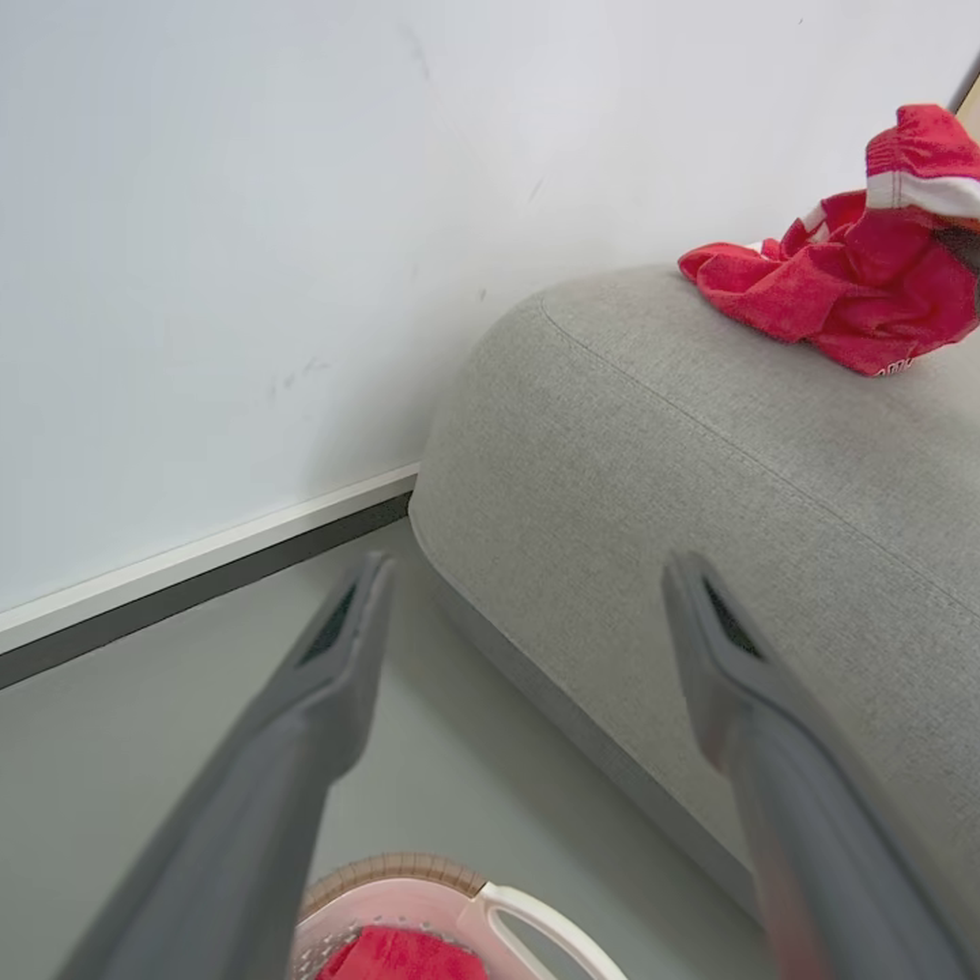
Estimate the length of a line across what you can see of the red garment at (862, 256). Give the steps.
Physical span ≈ 12.1 cm
Endpoints: (823, 199), (928, 353)
Apparent span = √((928 − 823)² + (353 − 199)²) = 186 px
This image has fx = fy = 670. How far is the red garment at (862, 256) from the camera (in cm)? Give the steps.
Depth = focal length × physical span / apparent span = 670 × 12.1 / 186 = 43.6 cm
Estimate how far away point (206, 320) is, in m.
0.426
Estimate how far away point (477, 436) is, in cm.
48.0
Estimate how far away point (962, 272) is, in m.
0.388
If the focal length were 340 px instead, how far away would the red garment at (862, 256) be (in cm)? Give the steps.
Depth = focal length × physical span / apparent span = 340 × 12.1 / 186 = 22.1 cm
